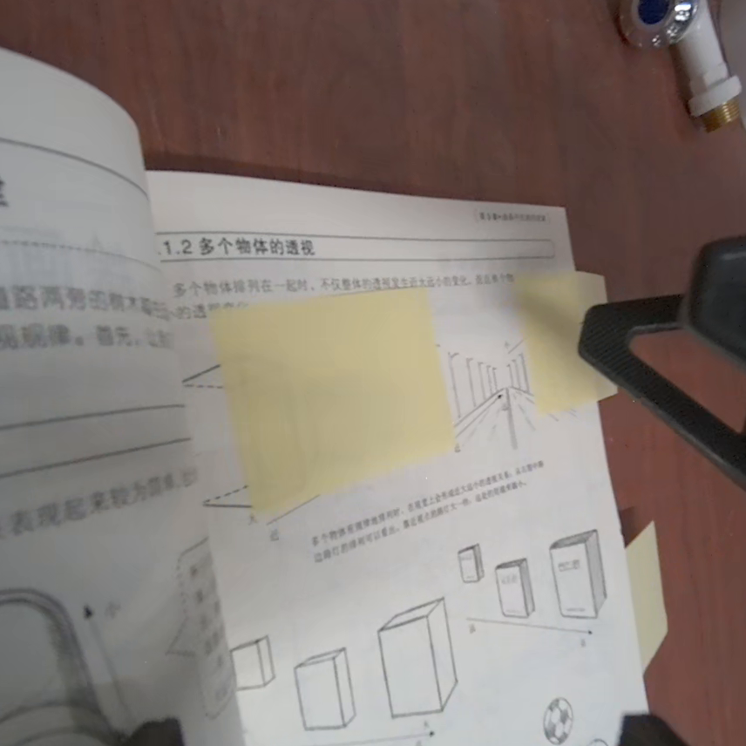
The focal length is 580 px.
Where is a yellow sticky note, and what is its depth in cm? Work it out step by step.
Position in the image: (328, 364)
Opposite edges: (316, 299), (356, 482)
Size in pixels = sqrt((356 - 316)^2 + (482 - 299)^2) = 187 px
Physical size ≈ 5.2 cm
Depth = focal length * physical size / size in pixels = 580 * 5.2 / 187 = 16.1 cm
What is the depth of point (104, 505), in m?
0.11
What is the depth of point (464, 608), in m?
0.20
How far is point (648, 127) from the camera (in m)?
0.32
